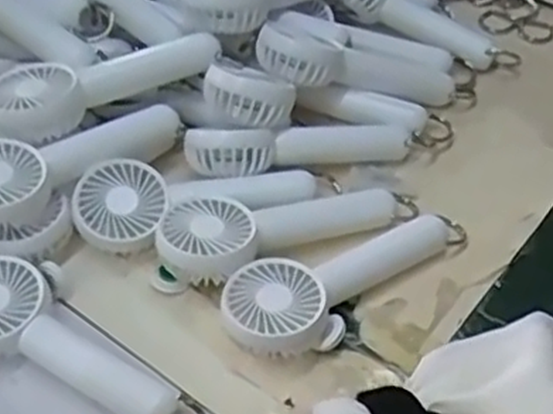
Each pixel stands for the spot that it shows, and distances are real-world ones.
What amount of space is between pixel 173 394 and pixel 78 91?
0.196 metres

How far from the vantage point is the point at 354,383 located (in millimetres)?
447

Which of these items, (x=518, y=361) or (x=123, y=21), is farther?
(x=123, y=21)

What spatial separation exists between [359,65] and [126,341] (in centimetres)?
24.5

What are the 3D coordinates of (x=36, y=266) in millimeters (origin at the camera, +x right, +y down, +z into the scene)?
(-139, 34, 475)

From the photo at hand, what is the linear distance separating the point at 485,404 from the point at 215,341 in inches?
7.50

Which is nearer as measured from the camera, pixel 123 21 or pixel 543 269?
pixel 543 269

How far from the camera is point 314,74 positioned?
1.744 feet

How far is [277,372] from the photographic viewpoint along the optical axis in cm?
44.9

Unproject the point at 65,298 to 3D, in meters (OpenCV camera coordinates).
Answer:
(-0.125, 0.054, 0.487)

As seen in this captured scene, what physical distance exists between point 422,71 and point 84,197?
257 mm

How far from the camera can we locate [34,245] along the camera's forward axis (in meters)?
0.485

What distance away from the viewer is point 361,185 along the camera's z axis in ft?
1.754

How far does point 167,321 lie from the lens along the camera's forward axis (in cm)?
47.4

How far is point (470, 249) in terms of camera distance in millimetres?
502

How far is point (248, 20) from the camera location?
1.752 ft

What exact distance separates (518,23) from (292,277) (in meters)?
0.339

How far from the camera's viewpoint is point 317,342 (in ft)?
1.493

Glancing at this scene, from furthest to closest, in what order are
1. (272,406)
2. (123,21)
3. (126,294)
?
(123,21) > (126,294) > (272,406)

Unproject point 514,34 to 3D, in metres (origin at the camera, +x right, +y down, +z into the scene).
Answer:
(0.193, -0.140, 0.651)

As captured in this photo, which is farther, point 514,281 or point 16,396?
point 514,281

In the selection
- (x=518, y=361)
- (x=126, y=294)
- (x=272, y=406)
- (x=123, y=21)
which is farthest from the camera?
(x=123, y=21)

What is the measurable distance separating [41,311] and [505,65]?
38.4 centimetres
